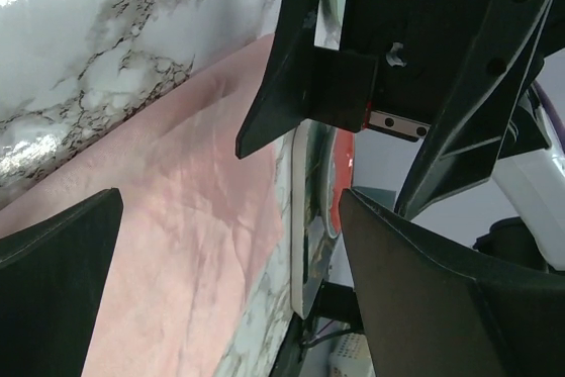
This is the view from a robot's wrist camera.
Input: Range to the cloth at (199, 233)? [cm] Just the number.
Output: 29.1
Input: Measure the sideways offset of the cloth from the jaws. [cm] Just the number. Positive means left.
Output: +2.6
